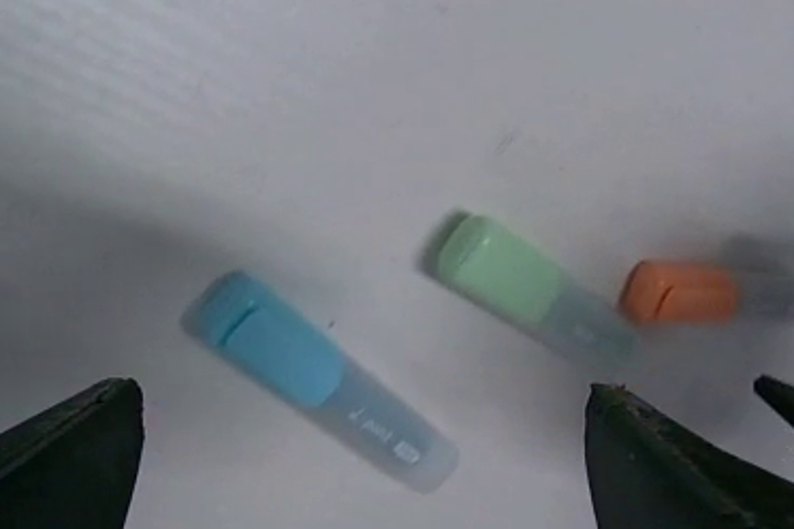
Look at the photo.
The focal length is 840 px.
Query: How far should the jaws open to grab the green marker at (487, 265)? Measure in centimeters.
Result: ~2.3 cm
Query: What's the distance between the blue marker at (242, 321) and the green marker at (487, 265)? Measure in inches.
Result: ~3.1 in
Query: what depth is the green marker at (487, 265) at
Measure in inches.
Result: ~10.3 in
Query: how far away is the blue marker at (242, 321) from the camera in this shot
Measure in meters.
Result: ~0.234 m
